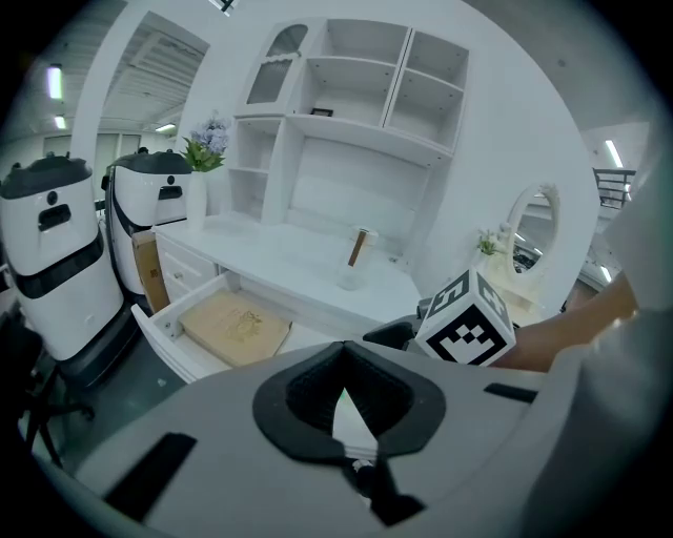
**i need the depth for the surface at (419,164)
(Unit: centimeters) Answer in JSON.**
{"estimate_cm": 68.8}

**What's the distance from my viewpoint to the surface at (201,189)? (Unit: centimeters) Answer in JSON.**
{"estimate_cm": 41.8}

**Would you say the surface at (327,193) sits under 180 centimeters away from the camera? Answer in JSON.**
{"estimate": true}

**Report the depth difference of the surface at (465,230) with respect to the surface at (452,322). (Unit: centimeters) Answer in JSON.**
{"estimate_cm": 65.9}

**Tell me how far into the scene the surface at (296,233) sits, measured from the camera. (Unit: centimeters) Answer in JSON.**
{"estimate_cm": 73.7}

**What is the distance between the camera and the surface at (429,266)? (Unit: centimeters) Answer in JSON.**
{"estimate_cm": 87.4}

